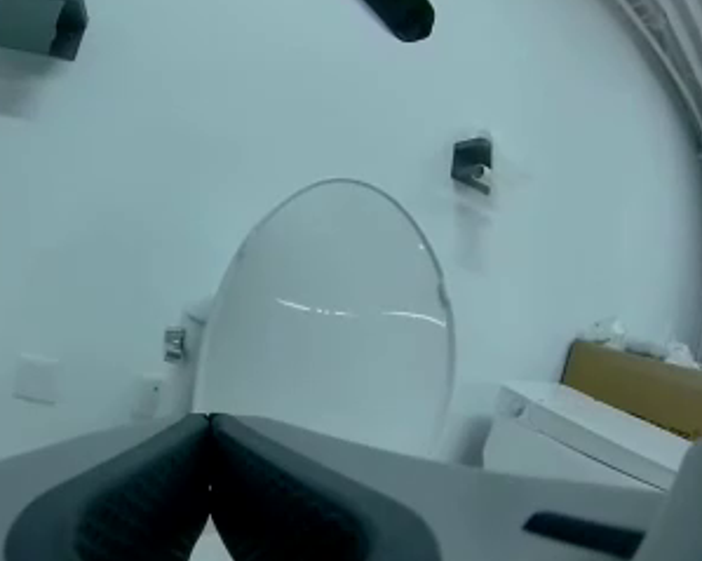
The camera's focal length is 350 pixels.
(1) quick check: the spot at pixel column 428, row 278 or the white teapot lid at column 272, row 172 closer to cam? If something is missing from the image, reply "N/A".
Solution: N/A
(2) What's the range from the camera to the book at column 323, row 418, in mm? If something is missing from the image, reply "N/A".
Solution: N/A
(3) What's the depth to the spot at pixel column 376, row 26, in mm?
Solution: Somewhere near 886 millimeters.
